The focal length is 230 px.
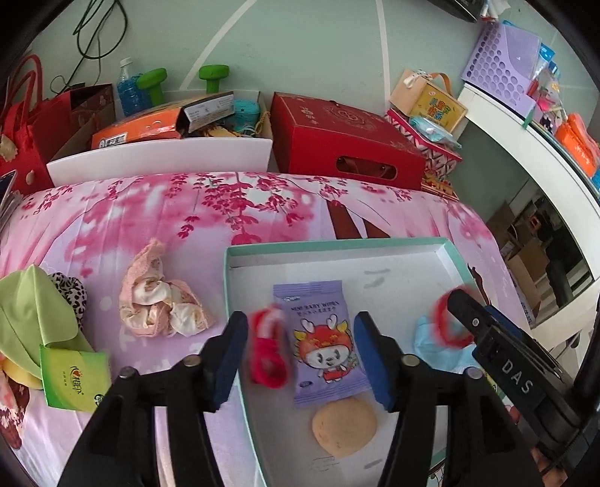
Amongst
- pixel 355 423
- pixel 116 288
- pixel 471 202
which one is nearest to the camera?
pixel 355 423

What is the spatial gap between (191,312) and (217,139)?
0.792 feet

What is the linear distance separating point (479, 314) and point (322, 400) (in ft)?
0.42

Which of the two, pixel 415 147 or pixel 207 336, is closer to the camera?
pixel 207 336

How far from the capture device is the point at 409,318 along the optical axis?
223mm

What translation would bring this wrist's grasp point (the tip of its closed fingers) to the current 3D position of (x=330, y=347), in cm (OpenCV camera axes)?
(2.4, 3.4, 3.7)

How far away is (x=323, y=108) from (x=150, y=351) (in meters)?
0.55

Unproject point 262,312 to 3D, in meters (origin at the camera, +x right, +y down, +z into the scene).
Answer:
(-0.028, 0.042, 0.170)

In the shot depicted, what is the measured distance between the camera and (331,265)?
0.780 ft

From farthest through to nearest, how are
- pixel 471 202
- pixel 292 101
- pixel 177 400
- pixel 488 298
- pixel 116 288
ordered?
pixel 471 202 → pixel 292 101 → pixel 488 298 → pixel 116 288 → pixel 177 400

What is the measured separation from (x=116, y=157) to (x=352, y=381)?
1.333 feet

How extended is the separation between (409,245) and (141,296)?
0.29m

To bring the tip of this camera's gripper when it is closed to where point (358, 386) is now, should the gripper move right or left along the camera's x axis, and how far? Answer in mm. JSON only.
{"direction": "right", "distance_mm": 47}

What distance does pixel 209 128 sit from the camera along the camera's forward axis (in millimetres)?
332

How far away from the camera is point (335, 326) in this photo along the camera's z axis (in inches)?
7.06

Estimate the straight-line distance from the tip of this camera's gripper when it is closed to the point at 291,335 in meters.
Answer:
0.05

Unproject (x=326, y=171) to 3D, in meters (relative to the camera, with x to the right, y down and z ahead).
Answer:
(0.051, -0.161, 0.407)

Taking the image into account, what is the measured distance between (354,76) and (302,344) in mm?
662

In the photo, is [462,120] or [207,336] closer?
[207,336]

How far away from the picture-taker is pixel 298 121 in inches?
14.00

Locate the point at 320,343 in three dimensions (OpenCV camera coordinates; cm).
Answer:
(1.7, 6.6, 16.9)

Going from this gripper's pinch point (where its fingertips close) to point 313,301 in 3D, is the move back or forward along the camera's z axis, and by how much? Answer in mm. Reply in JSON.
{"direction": "forward", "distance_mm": 62}

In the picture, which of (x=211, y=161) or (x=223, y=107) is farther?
(x=223, y=107)

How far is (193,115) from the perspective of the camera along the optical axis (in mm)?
254

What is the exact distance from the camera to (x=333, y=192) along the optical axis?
1.039 feet

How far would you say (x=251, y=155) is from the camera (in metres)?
0.31

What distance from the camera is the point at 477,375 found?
0.06 m
